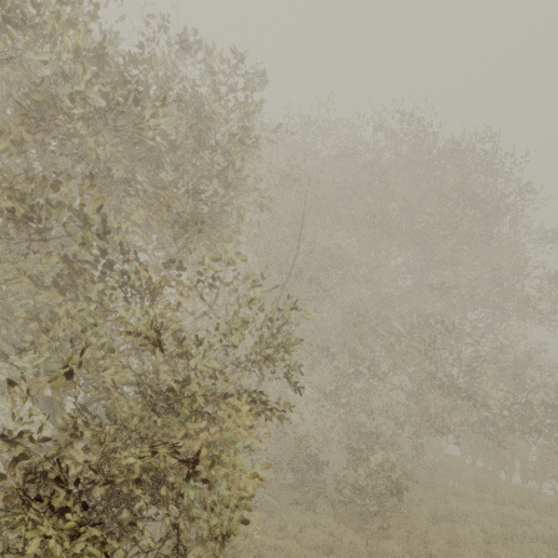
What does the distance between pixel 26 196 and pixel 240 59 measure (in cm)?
578

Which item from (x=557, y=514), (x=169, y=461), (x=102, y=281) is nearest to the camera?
(x=169, y=461)

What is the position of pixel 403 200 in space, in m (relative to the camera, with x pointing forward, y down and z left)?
(16.15, -3.12, -4.88)

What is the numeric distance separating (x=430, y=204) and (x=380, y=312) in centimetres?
495

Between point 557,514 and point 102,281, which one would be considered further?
point 557,514

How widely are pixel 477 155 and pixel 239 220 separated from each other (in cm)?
1043

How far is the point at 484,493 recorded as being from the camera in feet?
52.9

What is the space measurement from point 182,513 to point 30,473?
6.89ft

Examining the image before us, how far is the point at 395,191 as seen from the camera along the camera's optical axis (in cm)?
1597

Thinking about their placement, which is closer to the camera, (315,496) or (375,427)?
(315,496)

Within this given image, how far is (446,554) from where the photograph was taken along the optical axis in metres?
11.1

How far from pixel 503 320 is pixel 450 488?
8.40 metres

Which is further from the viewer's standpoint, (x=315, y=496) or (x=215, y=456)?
(x=315, y=496)

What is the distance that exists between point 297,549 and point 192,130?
10.8m

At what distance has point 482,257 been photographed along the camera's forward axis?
18962 mm

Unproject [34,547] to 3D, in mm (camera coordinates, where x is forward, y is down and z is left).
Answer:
(2678, 1871, 1713)

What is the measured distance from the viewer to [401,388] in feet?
57.4

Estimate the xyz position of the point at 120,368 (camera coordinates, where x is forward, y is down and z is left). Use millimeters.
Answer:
(4646, 1067, 1900)

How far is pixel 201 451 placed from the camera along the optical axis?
399cm

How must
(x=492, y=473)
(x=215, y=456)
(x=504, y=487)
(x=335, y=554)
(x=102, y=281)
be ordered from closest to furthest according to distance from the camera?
(x=102, y=281)
(x=215, y=456)
(x=335, y=554)
(x=504, y=487)
(x=492, y=473)

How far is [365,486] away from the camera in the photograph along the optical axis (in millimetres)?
13281

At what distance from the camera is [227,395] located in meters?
5.33

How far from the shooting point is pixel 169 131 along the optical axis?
6669 millimetres
